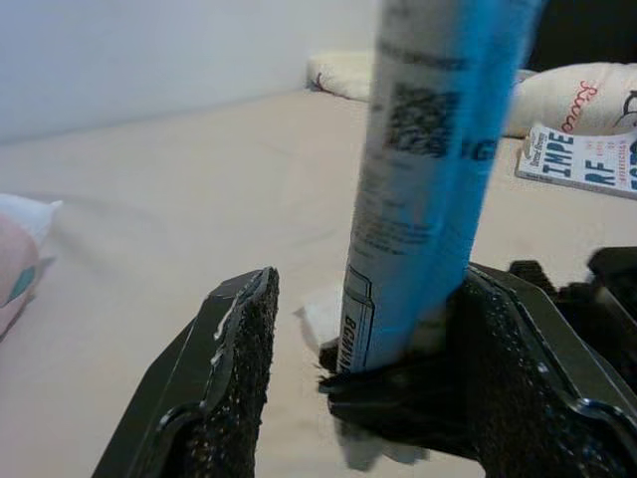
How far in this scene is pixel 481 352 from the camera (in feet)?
0.248

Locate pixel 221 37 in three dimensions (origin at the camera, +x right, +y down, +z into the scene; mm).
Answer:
(-212, -459, 884)

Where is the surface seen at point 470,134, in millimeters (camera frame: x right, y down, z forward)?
(24, -17, 63)

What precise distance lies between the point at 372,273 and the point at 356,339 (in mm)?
22

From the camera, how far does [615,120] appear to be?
0.723 meters

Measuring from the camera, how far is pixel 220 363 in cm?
6.6

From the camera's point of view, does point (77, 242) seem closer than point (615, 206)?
Yes

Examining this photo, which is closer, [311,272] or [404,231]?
[404,231]

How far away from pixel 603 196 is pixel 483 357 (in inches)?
26.02

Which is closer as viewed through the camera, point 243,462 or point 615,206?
point 243,462

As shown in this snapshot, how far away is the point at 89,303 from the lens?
1.234 ft

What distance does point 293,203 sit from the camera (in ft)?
1.773

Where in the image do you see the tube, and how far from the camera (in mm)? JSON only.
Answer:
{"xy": [428, 179], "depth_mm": 67}

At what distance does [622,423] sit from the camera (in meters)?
0.057

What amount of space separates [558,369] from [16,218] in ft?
1.417

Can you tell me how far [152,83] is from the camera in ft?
2.775

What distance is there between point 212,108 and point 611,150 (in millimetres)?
782

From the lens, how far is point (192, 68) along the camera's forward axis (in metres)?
0.875
